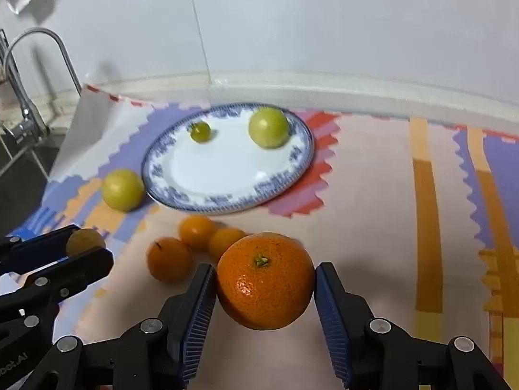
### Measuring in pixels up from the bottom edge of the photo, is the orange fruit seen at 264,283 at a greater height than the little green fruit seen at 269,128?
no

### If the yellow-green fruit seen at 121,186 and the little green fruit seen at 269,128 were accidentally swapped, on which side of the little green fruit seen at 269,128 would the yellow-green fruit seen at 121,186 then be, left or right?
right

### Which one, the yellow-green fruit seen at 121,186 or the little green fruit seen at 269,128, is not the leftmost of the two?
the little green fruit

